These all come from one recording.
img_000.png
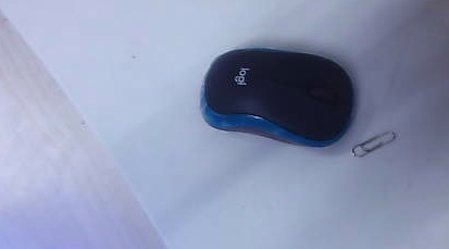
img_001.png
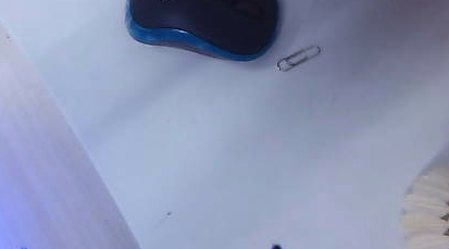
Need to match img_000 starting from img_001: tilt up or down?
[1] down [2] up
2
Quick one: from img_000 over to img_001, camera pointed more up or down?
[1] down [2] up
1
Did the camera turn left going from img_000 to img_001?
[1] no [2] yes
1
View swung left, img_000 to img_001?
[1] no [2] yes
1
